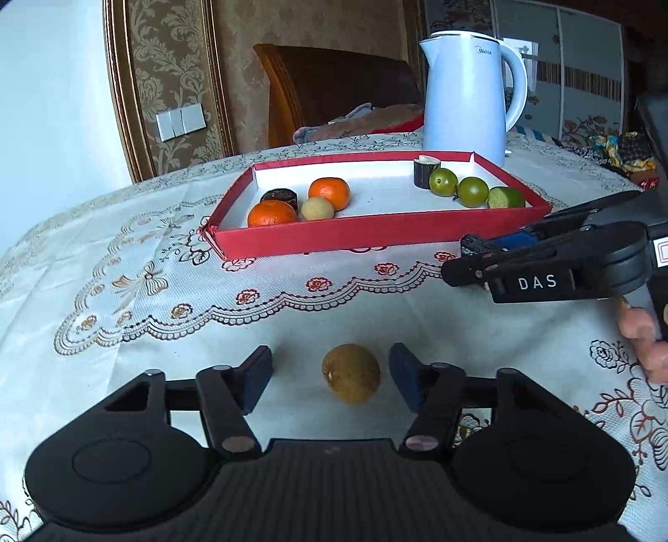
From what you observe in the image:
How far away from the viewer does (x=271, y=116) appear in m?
1.156

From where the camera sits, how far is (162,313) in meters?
0.213

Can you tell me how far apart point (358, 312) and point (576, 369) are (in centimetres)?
14.8

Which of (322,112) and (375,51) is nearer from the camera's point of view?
(322,112)

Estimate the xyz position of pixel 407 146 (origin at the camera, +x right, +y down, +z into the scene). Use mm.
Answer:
(149, -254, 560)

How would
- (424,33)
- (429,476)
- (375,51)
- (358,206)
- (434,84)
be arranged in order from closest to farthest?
(429,476) → (358,206) → (434,84) → (375,51) → (424,33)

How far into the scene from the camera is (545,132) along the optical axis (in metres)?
2.593

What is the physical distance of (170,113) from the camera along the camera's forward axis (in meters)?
0.781

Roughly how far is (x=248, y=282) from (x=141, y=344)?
0.314 ft

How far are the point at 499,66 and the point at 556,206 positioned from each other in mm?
254

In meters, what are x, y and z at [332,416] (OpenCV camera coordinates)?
(0.001, 0.067, 0.141)

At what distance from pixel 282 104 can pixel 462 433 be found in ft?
4.176

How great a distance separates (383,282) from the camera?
0.224m

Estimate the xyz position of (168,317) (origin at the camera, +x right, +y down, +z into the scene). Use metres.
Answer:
(-0.120, 0.030, 0.210)

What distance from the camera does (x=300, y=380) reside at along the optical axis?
0.161 meters

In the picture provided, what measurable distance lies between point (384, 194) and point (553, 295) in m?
0.263

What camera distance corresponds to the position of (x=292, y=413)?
5.68 inches

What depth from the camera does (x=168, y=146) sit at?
819mm

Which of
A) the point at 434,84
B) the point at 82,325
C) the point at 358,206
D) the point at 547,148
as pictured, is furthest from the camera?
the point at 547,148

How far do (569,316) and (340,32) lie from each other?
6.367 feet

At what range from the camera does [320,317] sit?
20.2cm

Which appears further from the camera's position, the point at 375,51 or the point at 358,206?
the point at 375,51

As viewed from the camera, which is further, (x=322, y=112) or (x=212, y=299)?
(x=322, y=112)
